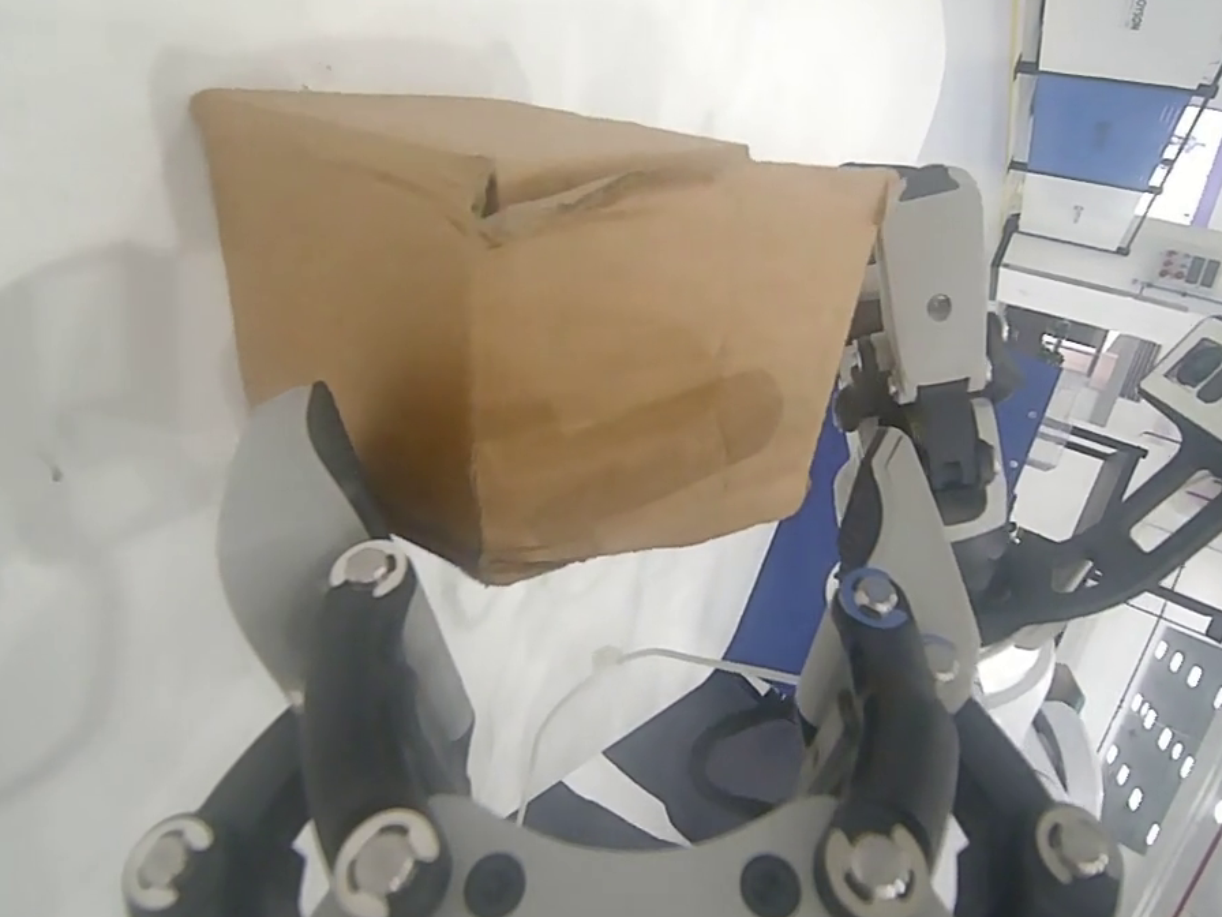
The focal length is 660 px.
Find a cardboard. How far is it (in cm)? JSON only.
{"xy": [574, 337], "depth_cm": 9.7}
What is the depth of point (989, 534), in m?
0.199
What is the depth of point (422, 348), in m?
0.097
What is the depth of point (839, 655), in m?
0.087
